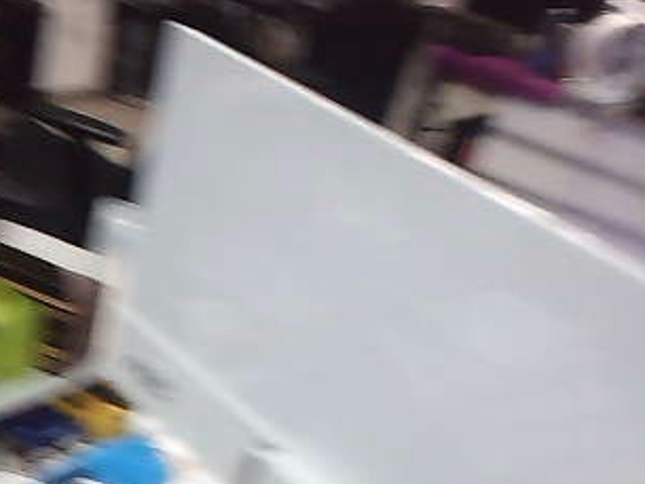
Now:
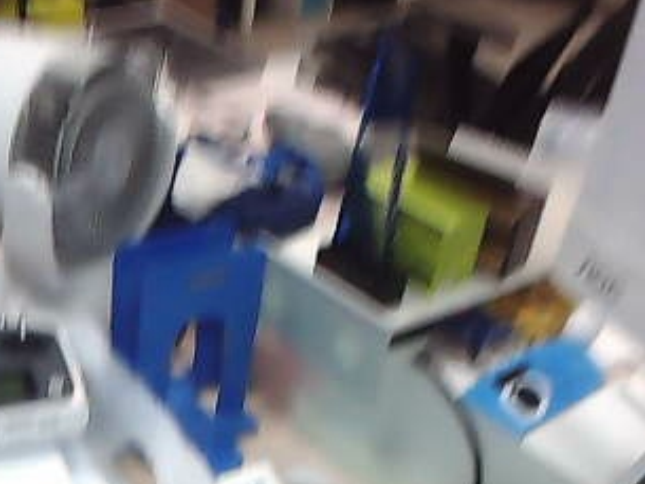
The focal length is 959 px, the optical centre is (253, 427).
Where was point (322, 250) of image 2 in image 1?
out of view
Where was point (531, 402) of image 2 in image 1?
out of view
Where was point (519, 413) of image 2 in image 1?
out of view
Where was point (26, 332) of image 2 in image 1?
out of view
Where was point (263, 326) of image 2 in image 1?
out of view
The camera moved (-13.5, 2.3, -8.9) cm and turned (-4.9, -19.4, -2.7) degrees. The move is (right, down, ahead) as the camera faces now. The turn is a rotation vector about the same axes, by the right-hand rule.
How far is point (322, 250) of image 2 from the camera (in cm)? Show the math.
In image 1: out of view, so can't triangulate
Depth by eye ≈ 106.1 cm
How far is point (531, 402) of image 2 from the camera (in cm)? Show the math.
In image 1: out of view, so can't triangulate
Depth by eye ≈ 103.0 cm
